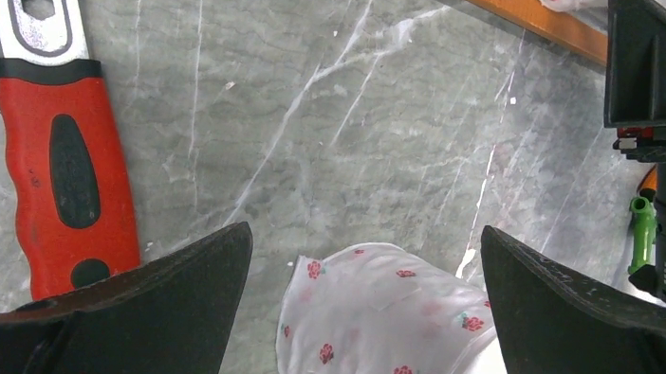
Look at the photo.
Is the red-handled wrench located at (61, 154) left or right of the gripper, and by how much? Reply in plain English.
Approximately 10.6 centimetres left.
